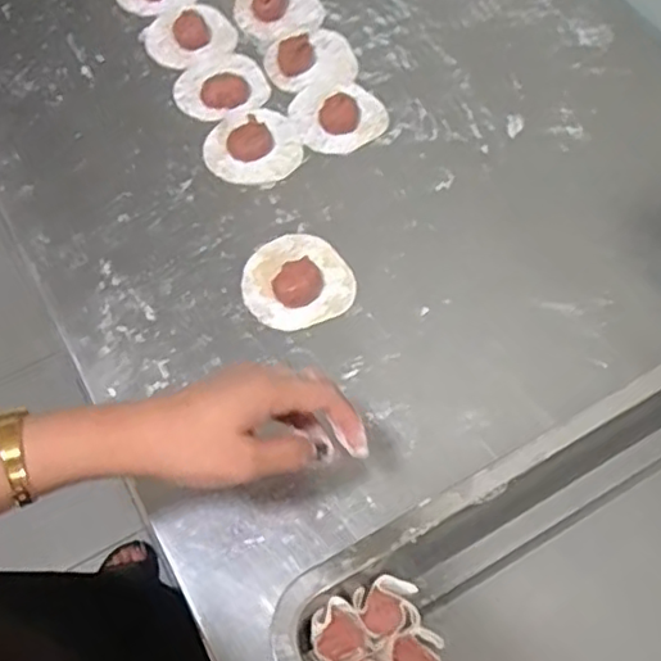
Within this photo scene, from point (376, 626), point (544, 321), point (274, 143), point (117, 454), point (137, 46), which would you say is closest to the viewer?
point (117, 454)

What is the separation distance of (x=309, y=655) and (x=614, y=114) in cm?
51.0

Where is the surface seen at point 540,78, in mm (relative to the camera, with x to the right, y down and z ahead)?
(186, -223, 676)

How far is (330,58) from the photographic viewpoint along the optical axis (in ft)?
2.242

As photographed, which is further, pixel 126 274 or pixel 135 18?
pixel 135 18

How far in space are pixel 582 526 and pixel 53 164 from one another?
0.504 m

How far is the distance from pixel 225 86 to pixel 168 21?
0.369 ft

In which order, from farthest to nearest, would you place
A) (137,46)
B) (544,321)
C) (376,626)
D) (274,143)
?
(137,46) > (274,143) > (544,321) > (376,626)

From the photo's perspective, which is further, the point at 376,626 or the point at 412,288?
the point at 412,288

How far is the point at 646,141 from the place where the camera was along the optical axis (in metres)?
0.655

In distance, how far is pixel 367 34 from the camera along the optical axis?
0.700 meters

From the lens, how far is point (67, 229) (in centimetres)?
59.5

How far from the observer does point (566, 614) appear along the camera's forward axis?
1.583ft

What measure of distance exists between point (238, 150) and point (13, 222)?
0.198 metres

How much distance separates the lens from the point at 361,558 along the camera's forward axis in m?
0.436

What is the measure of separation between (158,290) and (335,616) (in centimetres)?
27.5

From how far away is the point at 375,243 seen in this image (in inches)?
23.48

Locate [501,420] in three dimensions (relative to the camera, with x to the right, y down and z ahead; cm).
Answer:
(11.9, 6.3, 53.0)

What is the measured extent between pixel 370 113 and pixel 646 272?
0.261m

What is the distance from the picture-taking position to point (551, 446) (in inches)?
18.51

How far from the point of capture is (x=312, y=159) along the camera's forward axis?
63.5cm

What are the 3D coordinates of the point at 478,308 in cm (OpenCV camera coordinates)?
(11.0, -1.6, 56.8)
